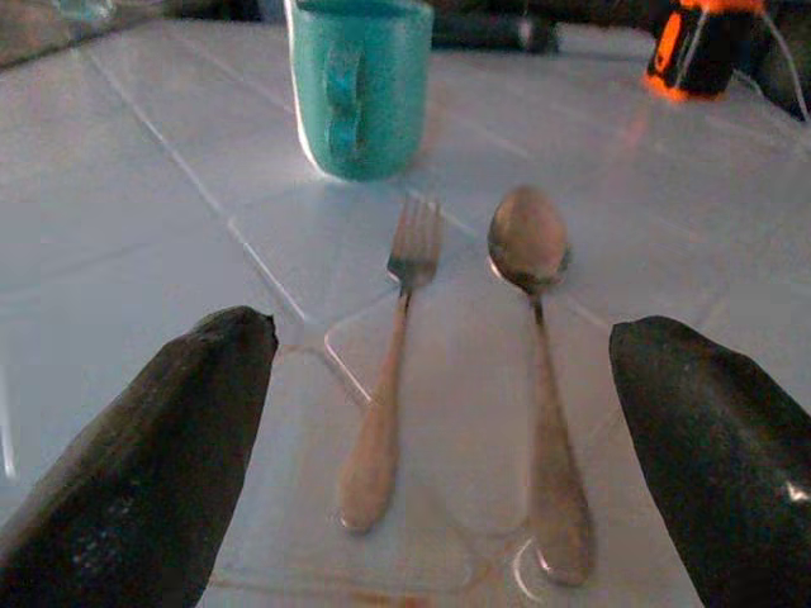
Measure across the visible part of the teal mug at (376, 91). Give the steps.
Physical size ≈ 7.3 cm
Endpoints: (294, 91), (426, 91)
Apparent size = 426 - 294 = 132 px
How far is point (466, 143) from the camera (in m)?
0.370
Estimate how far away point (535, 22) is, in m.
0.580
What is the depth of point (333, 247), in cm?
25.5
